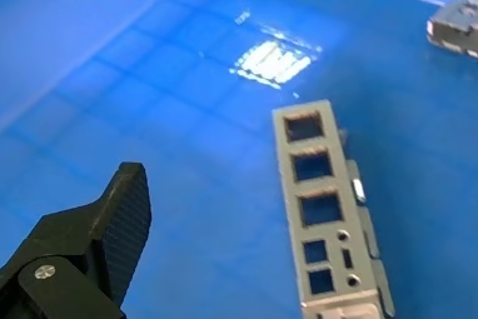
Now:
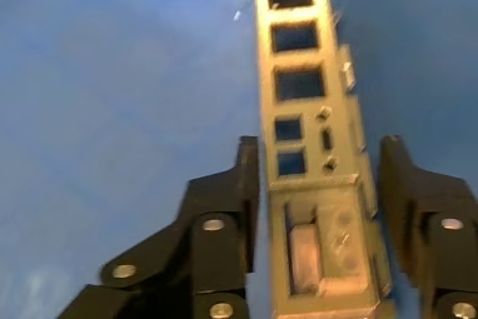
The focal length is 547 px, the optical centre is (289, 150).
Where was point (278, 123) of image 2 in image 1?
[306, 246]
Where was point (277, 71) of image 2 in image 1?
[300, 199]
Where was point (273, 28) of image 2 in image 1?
[292, 158]
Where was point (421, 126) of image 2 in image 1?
[423, 226]
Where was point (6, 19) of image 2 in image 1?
[58, 150]
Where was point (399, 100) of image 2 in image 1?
[403, 203]
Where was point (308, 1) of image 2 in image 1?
[319, 132]
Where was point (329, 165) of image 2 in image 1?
[352, 281]
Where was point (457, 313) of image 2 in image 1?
on the gripper
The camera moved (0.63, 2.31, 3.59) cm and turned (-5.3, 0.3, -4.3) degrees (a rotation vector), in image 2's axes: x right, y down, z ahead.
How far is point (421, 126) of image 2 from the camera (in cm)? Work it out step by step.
Same point in image 1: (423, 226)
Lens distortion: small
Without the rotation = (423, 226) rotated by (5.3, -0.3, 4.3) degrees = (415, 185)
Parallax in y = 185 - 126 = 59 px
Pixels from centre = 185 - 150 = 35 px
Depth = (focal length * move down - pixels from centre * move ahead) / parallax = (547 * 2.31 - 35 * 3.59) / 59 = (1263.57 - 125.65) / 59 = 1137.92 / 59 = 19.3 cm
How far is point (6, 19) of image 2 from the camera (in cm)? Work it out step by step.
Same point in image 1: (58, 150)
Lens distortion: small
Without the rotation = (58, 150) rotated by (5.3, -0.3, 4.3) degrees = (56, 82)
Parallax in y = 82 - 19 = 63 px
Pixels from centre = 82 - 150 = -68 px
Depth = (focal length * move down - pixels from centre * move ahead) / parallax = (547 * 2.31 - (-68) * 3.59) / 63 = (1263.57 - (-244.12)) / 63 = 1507.69 / 63 = 23.9 cm
